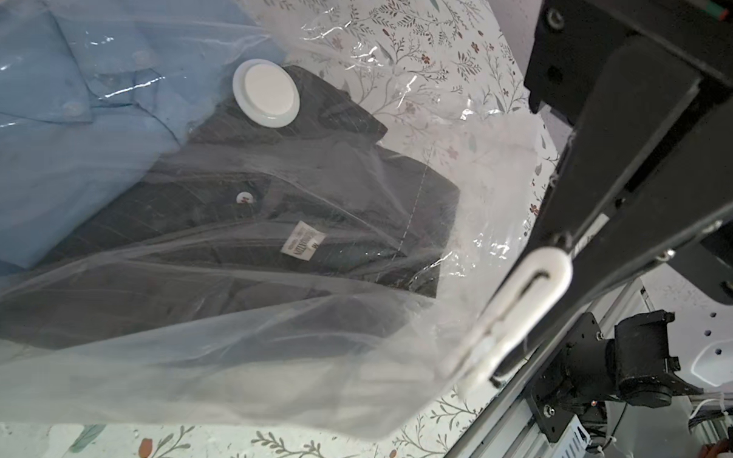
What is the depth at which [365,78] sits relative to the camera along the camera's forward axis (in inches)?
18.04

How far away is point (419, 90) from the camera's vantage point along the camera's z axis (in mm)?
499

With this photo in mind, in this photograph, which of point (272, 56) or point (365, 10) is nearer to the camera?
point (272, 56)

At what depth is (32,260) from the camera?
0.874ft

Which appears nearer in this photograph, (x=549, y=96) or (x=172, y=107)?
(x=549, y=96)

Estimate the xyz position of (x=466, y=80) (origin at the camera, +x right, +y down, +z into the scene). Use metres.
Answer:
(0.137, -0.188, 0.556)

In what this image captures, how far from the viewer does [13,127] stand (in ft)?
0.930

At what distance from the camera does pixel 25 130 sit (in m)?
0.286

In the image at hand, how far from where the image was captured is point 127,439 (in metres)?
0.258

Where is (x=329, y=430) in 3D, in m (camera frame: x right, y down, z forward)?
(-0.028, 0.150, 0.318)

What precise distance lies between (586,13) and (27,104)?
1.084 feet

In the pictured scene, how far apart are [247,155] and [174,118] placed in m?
0.056

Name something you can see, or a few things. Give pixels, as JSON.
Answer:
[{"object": "dark shirt", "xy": [246, 250]}]

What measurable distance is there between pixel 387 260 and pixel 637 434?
454mm

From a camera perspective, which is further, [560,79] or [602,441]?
[602,441]

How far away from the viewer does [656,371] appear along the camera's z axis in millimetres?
358

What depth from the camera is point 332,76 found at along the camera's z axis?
43.5 cm

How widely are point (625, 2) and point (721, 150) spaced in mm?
42
